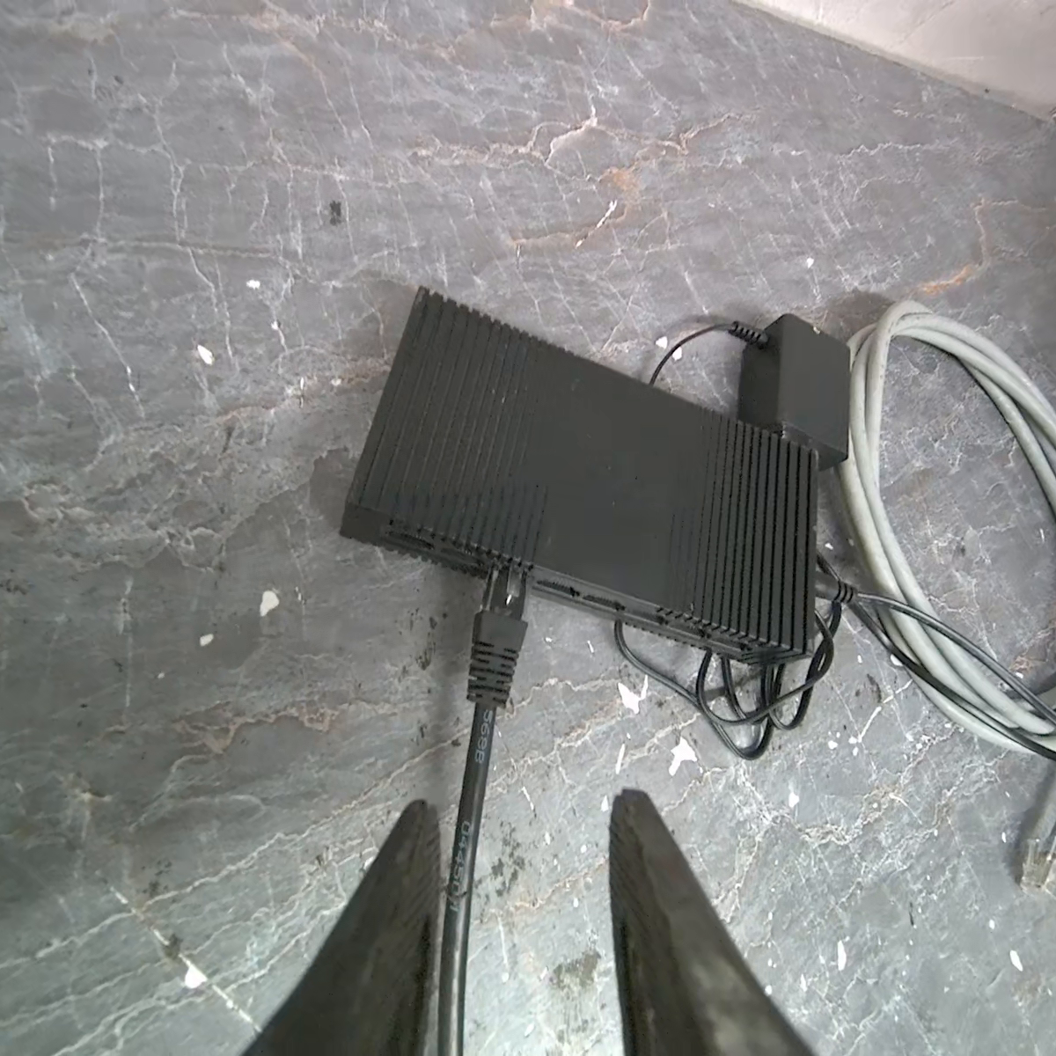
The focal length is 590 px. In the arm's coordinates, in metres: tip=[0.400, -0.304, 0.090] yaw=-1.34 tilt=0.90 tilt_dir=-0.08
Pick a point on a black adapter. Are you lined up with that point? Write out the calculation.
Black adapter: pixel (795, 392)
Where the gripper would land if lowered straight down: (419, 807)
Error right in the picture ≈ 0.128 m
Error up in the picture ≈ 0.128 m
Picture right, in the arm's axes = (cos(yaw), sin(yaw)) = (cos(-1.34), sin(-1.34)) = (0.229, -0.973)
Picture up, in the arm's axes = (-sin(yaw), cos(yaw)) = (0.973, 0.229)
Move = error right · picture right + error up · picture up = 0.128 · (0.229, -0.973) + 0.128 · (0.973, 0.229) = (0.154, -0.095) m
New position = tip + move = (0.400, -0.304) + (0.154, -0.095) = (0.554, -0.399) m
Length of the move = √(0.154² + (-0.095)²) = 0.181 m
Lined up (within 0.02 m)? 0.181 ≥ 0.02, so no
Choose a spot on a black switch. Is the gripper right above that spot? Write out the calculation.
Black switch: pixel (583, 485)
Where the gripper would land if lowered straight down: (419, 807)
Error right in the picture ≈ 0.036 m
Error up in the picture ≈ 0.080 m
Picture right, in the arm's axes = (cos(yaw), sin(yaw)) = (cos(-1.34), sin(-1.34)) = (0.229, -0.973)
Picture up, in the arm's axes = (-sin(yaw), cos(yaw)) = (0.973, 0.229)
Move = error right · picture right + error up · picture up = 0.036 · (0.229, -0.973) + 0.080 · (0.973, 0.229) = (0.086, -0.017) m
New position = tip + move = (0.400, -0.304) + (0.086, -0.017) = (0.486, -0.321) m
Length of the move = √(0.086² + (-0.017)²) = 0.088 m
Lined up (within 0.02 m)? 0.088 ≥ 0.02, so no
